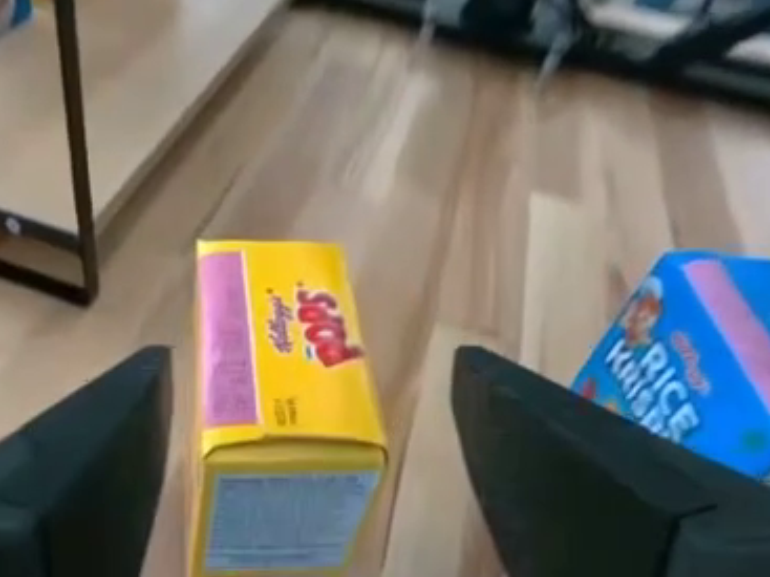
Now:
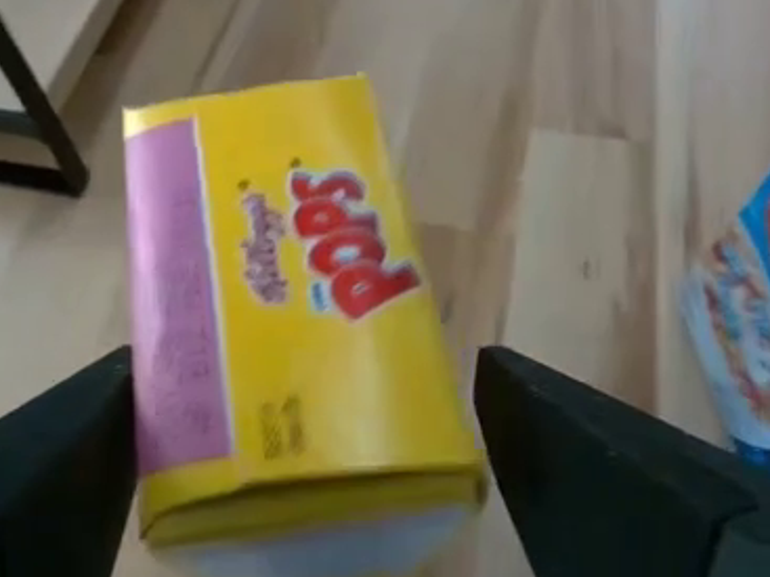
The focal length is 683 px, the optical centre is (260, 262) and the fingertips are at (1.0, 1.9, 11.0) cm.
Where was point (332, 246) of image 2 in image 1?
[318, 329]
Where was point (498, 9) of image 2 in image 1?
[419, 234]
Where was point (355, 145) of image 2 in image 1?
[333, 280]
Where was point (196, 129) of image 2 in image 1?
[243, 257]
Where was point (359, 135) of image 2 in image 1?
[336, 275]
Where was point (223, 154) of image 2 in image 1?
[258, 272]
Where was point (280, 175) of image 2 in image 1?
[290, 288]
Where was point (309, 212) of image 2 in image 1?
[306, 310]
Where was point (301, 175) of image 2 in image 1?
[302, 290]
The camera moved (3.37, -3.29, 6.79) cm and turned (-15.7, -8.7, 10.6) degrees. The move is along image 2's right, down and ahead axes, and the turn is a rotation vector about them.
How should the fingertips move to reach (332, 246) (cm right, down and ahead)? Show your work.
Match in image 1: (318, 329)
Lens distortion: small
Without the rotation = (318, 329) rotated by (15.7, 8.7, -10.6) degrees = (420, 118)
Shift in y = 118 - 246 = -128 px
Pixels from centre = 118 - 262 = -144 px
Depth = (focal length * move down - pixels from centre * move ahead) / shift = (683 * (-3.29) - (-144) * 6.79) / (-128) = (-2247.07 - (-977.76)) / (-128) = -1269.31 / (-128) = 9.9 cm
Right of the camera = (x - centre x) * depth / focal length = (332 - 260) * 9.9 / 683 = 1.0 cm
Down from the camera = (y - centre y) * depth / focal length = (246 - 262) * 9.9 / 683 = -0.2 cm
Offset = (right, down, depth) - fingertips = (1.0, -0.2, 9.9) - (1.0, 1.9, 11.0) = (0.0, -2.1, -1.1) cm
Between the fingers? no
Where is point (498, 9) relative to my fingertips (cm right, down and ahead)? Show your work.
Match in image 1: (419, 234)
Lens distortion: small, but the point shifts too little to triangulate reliably
Depth ≈ 28.6 cm
Right of the camera = (x - centre x) * depth / focal length = (498 - 260) * 28.6 / 683 = 10.0 cm
Down from the camera = (y - centre y) * depth / focal length = (9 - 262) * 28.6 / 683 = -10.6 cm
Offset = (right, down, depth) - fingertips = (10.0, -10.6, 28.6) - (1.0, 1.9, 11.0) = (9.0, -12.5, 17.6) cm
Between the fingers? no
